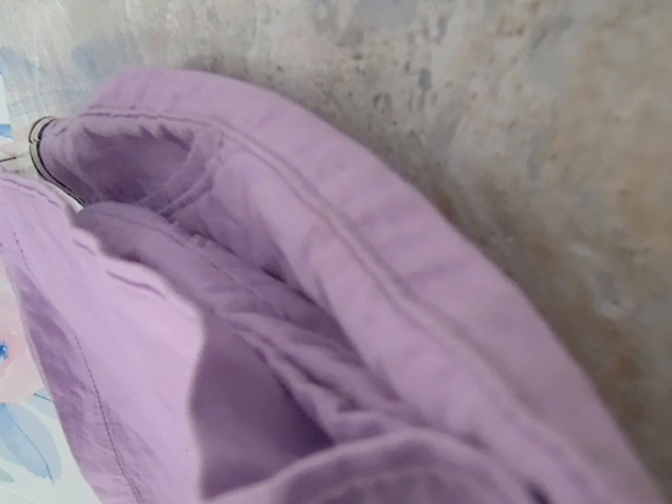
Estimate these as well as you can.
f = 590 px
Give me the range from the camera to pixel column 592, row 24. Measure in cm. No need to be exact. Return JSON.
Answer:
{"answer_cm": 6}
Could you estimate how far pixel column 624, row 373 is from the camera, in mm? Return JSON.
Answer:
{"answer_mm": 70}
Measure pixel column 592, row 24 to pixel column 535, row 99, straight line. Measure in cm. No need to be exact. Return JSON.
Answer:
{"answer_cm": 1}
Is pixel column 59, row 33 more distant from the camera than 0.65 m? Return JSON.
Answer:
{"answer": false}
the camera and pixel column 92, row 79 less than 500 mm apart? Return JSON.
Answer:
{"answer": true}
